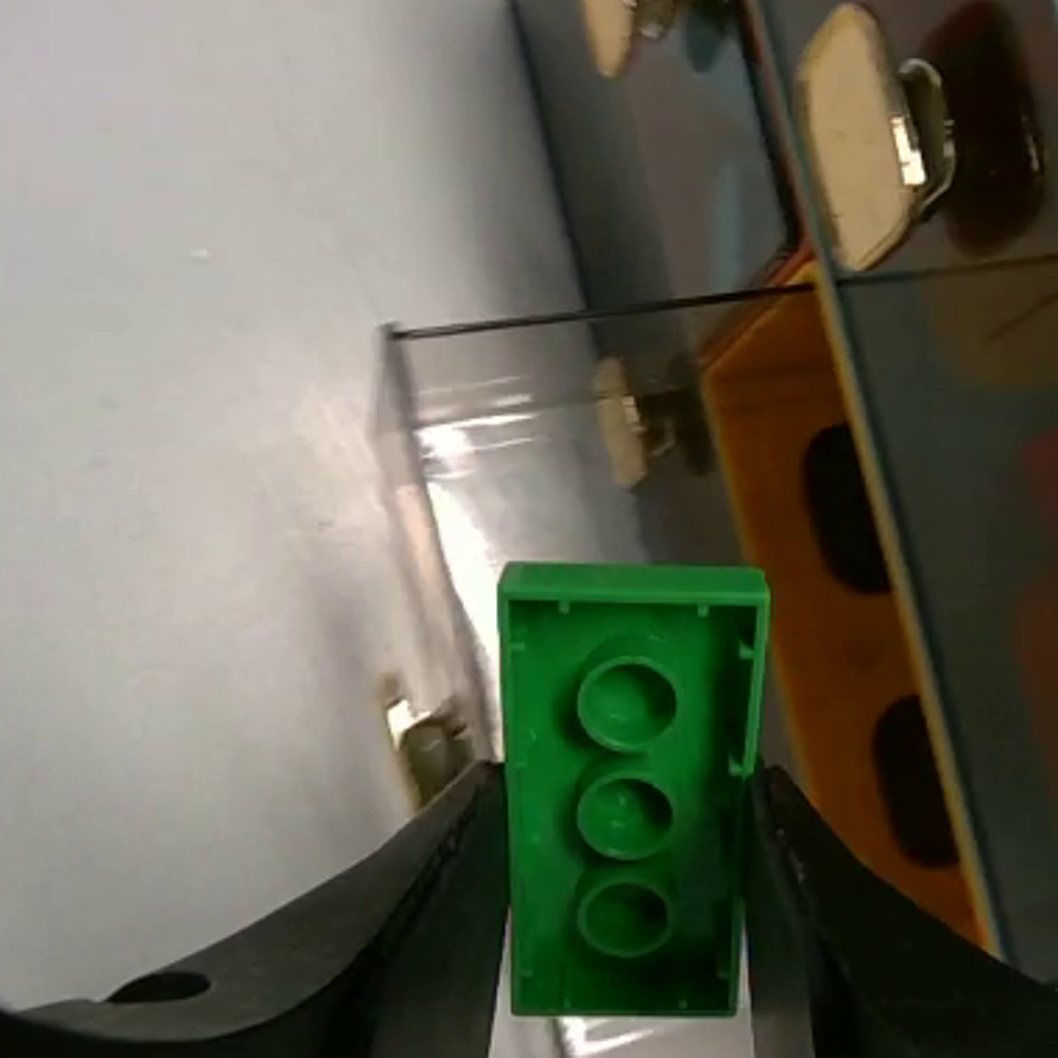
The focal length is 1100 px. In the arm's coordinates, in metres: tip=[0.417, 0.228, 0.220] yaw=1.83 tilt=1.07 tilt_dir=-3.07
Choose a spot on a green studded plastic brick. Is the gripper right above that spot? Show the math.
Green studded plastic brick: at (629, 662)
Going straight down, the gripper lands at: (630, 788)
Error right in the picture ≈ -0.006 m
Error up in the picture ≈ 0.014 m
Picture right, in the arm's axes = (cos(yaw), sin(yaw)) = (cos(1.83), sin(1.83)) = (-0.256, 0.967)
Picture up, in the arm's axes = (-sin(yaw), cos(yaw)) = (-0.967, -0.256)
Move = error right · picture right + error up · picture up = -0.006 · (-0.256, 0.967) + 0.014 · (-0.967, -0.256) = (-0.012, -0.009) m
New position = tip + move = (0.417, 0.228) + (-0.012, -0.009) = (0.405, 0.219) m
Distance to move = √((-0.012)² + (-0.009)²) = 0.015 m
Lined up (within 0.02 m)? 0.015 < 0.02, so yes
